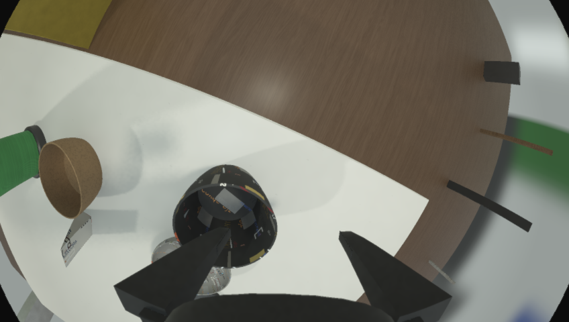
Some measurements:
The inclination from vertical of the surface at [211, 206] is 90 degrees.
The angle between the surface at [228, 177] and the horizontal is 87 degrees.
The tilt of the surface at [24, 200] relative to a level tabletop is 0 degrees.
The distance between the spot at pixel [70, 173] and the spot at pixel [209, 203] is 23.6 cm.
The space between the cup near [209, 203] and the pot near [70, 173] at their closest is 13.3 cm.
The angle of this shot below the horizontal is 69 degrees.
